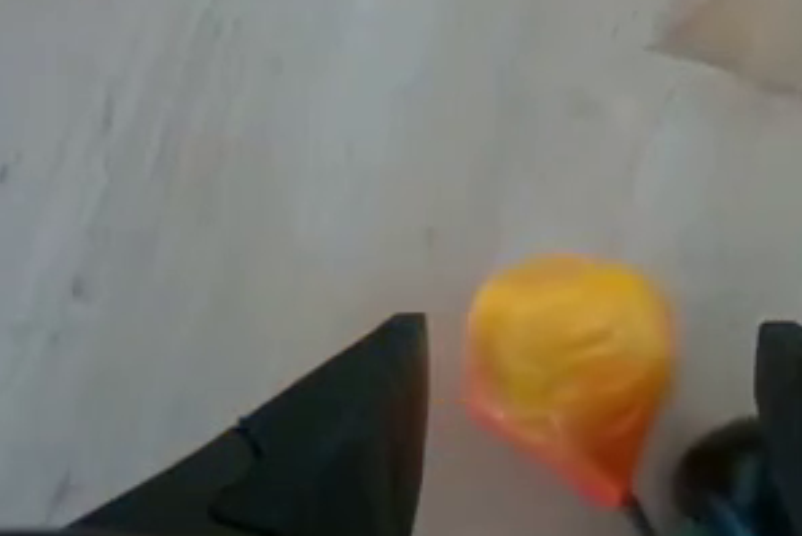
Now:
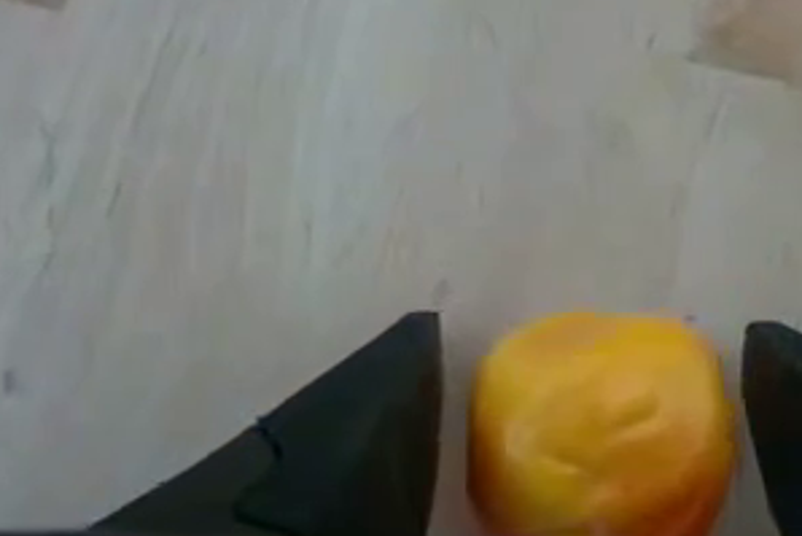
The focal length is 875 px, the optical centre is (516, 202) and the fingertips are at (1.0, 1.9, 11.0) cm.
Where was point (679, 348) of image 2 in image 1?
[631, 289]
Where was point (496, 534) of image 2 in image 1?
[484, 418]
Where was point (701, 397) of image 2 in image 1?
[647, 328]
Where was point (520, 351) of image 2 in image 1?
[506, 281]
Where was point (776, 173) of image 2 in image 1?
[721, 150]
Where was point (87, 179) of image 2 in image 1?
[140, 129]
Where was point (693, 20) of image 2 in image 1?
[656, 15]
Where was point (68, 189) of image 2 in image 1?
[124, 137]
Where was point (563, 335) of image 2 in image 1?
[539, 272]
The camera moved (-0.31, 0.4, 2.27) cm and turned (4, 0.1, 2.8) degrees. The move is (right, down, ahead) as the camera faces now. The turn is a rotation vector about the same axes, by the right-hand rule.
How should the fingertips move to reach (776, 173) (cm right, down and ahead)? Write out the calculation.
Match in image 1: (721, 150)
Lens distortion: small
With the camera's turn undone = (721, 150) rotated by (-4, -0.1, -2.8) degrees = (718, 201)
Disparity in x = 718 - 776 = -58 px
Pixels from centre = 718 - 516 = 202 px
Depth = (focal length · move right - pixels from centre · move ahead) / disparity = (875 · (-0.31) - 202 · 2.27) / (-58) = (-271.25 - 458.54) / (-58) = -729.79 / (-58) = 12.6 cm
Right of the camera = (x - centre x) · depth / focal length = (776 - 516) · 12.6 / 875 = 3.7 cm
Down from the camera = (y - centre y) · depth / focal length = (173 - 202) · 12.6 / 875 = -0.4 cm
Offset = (right, down, depth) - fingertips = (3.7, -0.4, 12.6) - (1.0, 1.9, 11.0) = (2.7, -2.3, 1.6) cm
Is that point where the fingertips would close? no
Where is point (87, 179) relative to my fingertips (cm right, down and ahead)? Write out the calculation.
Match in image 1: (140, 129)
Lens distortion: small
With the camera's turn undone = (140, 129) rotated by (-4, -0.1, -2.8) degrees = (138, 209)
Disparity in x = 138 - 87 = 51 px
Pixels from centre = 138 - 516 = -378 px
Depth = (focal length · move right - pixels from centre · move ahead) / disparity = (875 · (-0.31) - (-378) · 2.27) / 51 = (-271.25 - (-858.06)) / 51 = 586.81 / 51 = 11.5 cm
Right of the camera = (x - centre x) · depth / focal length = (87 - 516) · 11.5 / 875 = -5.6 cm
Down from the camera = (y - centre y) · depth / focal length = (179 - 202) · 11.5 / 875 = -0.3 cm
Offset = (right, down, depth) - fingertips = (-5.6, -0.3, 11.5) - (1.0, 1.9, 11.0) = (-6.6, -2.2, 0.5) cm
Is that point where the fingertips would close? no
